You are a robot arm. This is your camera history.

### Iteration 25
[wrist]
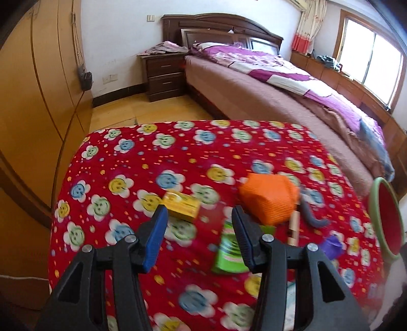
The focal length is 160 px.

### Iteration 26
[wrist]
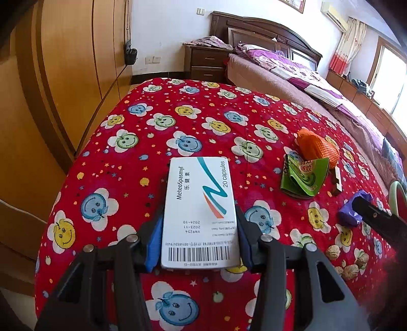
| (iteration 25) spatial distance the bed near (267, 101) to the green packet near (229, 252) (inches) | 32.3 |
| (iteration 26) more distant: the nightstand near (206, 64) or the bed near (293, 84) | nightstand |
